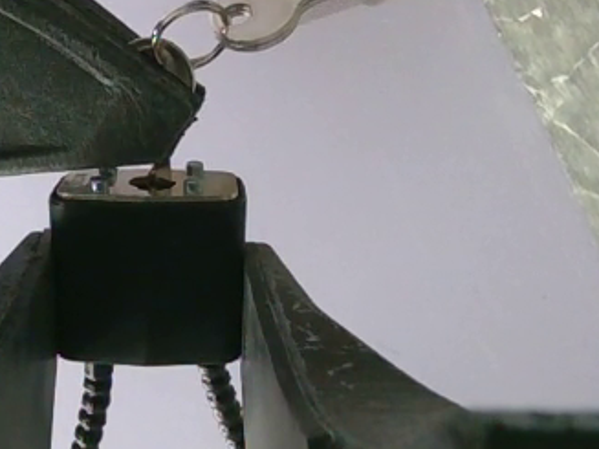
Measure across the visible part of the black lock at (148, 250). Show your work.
Physical size ≈ 3.4 cm
Opposite edges: (146, 170), (152, 365)
Apparent size = √((152 − 146)² + (365 − 170)²) = 195 px
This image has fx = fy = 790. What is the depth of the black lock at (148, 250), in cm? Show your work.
Depth = focal length × physical size / apparent size = 790 × 3.4 / 195 = 13.8 cm
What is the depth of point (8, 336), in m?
0.093
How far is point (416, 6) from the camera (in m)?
0.739
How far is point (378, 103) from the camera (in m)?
0.737
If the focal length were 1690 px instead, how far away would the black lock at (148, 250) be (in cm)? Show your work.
Depth = focal length × physical size / apparent size = 1690 × 3.4 / 195 = 29.5 cm
